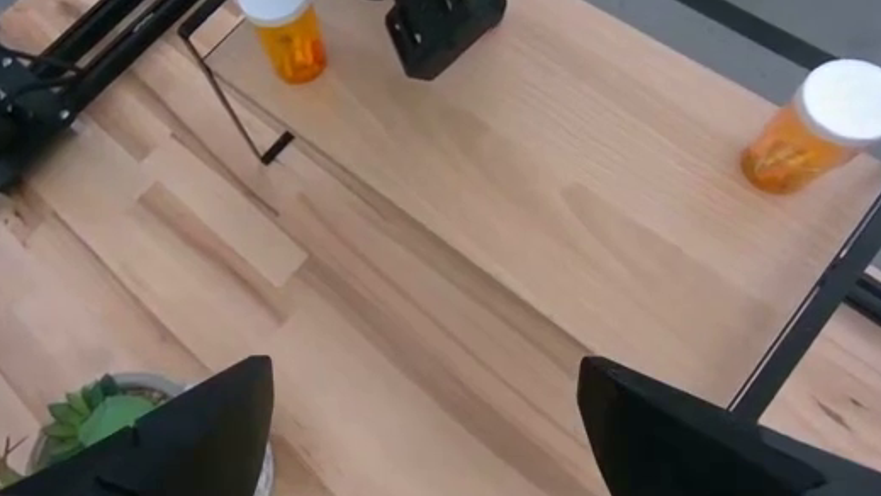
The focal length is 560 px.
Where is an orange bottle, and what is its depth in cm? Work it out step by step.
Pixel: (846, 111)
Edge pixels: (797, 89), (843, 161)
Span in the image = √((843 - 797)² + (161 - 89)²) = 85 px
Real span ≈ 4.3 cm
Distance = focal length × real span / span in the image = 560 × 4.3 / 85 = 28.3 cm
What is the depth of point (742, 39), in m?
1.446
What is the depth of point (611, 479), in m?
0.096
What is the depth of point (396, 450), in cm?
44.9
